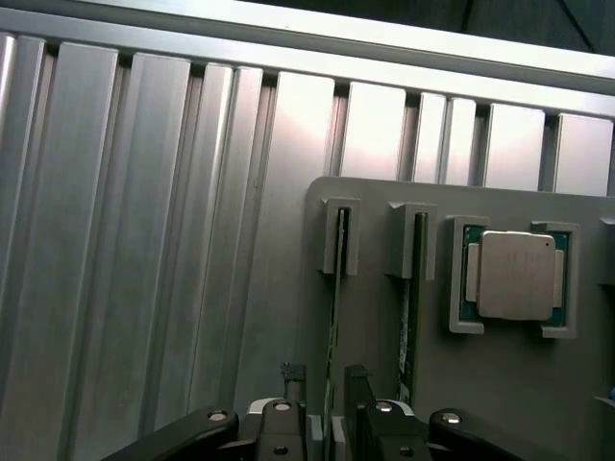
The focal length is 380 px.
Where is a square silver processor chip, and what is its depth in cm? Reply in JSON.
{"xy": [517, 259], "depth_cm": 18.5}
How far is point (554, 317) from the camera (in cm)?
18.7
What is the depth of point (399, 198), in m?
0.200
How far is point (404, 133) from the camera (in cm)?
20.7
